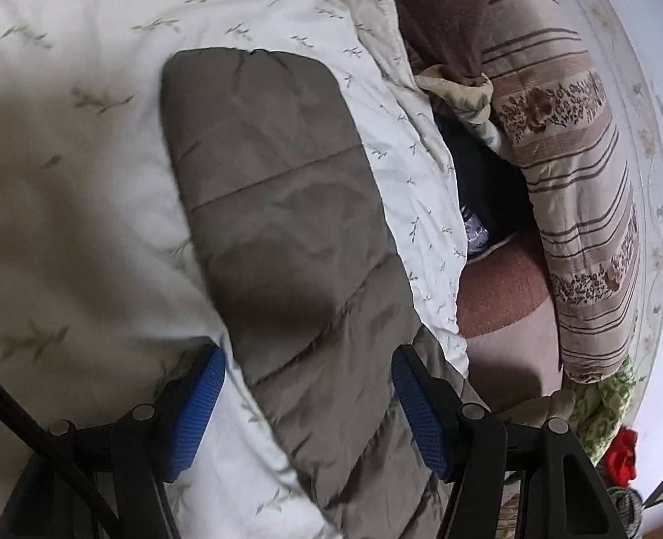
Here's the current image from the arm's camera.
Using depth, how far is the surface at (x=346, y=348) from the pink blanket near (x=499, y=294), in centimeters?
39.8 centimeters
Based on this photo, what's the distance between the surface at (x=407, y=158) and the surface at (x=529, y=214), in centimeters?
roughly 31.4 centimeters
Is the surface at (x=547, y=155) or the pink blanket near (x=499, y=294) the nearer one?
The surface at (x=547, y=155) sits closer.
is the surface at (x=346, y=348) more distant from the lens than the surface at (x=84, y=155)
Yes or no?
Yes.
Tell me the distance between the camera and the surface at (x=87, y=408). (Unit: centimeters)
6.6 centimeters.
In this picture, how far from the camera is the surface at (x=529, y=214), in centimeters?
Around 46.2 centimeters.
